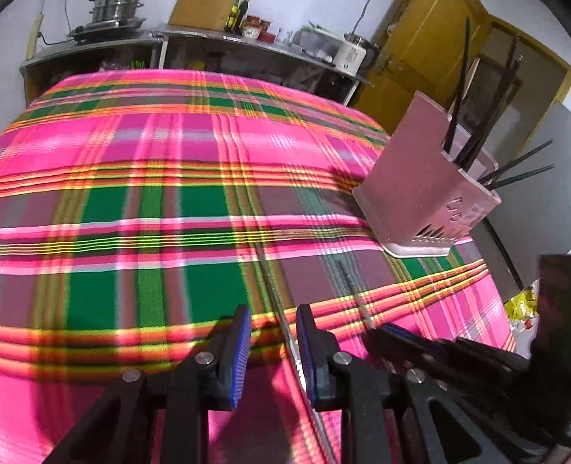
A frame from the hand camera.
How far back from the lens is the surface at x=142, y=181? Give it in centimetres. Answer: Close to 16.9 centimetres.
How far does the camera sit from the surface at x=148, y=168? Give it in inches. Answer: Looks like 7.1 inches.
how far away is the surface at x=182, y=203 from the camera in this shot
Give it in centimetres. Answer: It's about 17.0 centimetres away.
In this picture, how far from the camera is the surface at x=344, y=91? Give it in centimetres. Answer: It's 124.6 centimetres away.
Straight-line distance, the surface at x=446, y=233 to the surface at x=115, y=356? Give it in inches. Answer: About 12.3 inches, straight-line.
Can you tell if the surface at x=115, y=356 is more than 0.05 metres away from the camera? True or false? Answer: true
